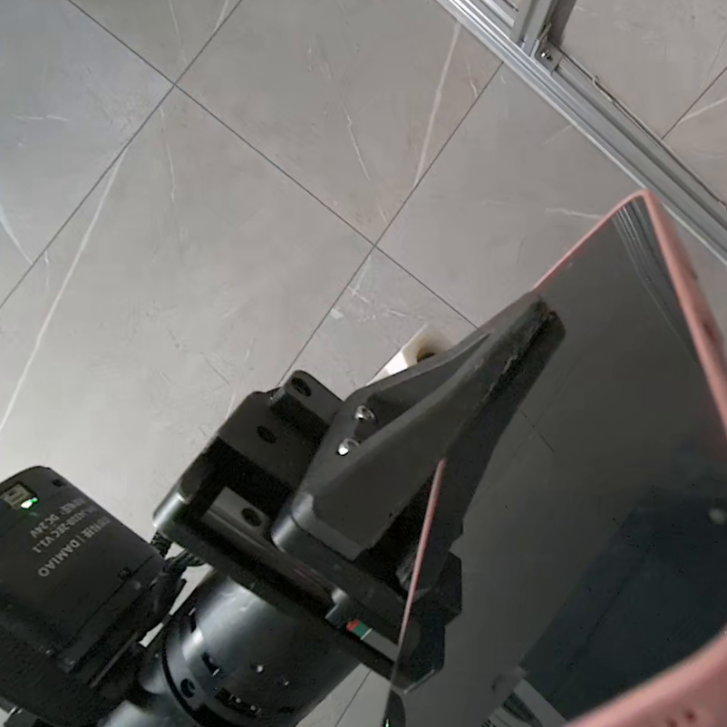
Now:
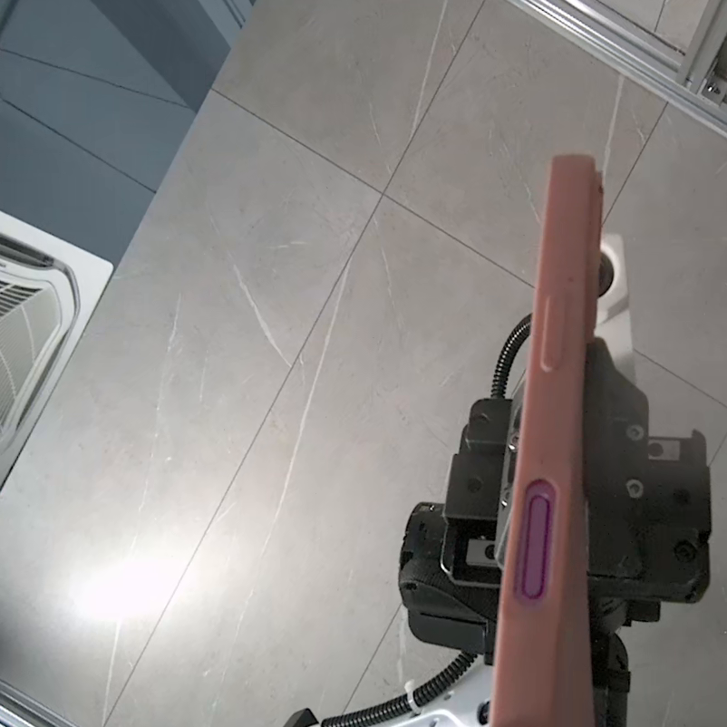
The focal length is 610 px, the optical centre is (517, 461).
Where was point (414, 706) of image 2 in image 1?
moved
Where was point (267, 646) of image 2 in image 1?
out of view
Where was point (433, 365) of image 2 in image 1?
[218, 289]
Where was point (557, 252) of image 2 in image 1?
moved
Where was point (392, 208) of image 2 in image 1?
[184, 103]
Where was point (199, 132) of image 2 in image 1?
out of view
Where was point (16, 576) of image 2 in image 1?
out of view
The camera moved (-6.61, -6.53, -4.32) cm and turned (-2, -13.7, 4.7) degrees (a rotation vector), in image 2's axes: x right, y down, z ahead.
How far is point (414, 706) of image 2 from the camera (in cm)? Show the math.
Same point in image 1: it moved, so can't triangulate
Estimated depth ≈ 34.5 cm
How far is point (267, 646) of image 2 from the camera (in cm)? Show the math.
Same point in image 1: out of view, so can't triangulate
Estimated depth ≈ 75.3 cm
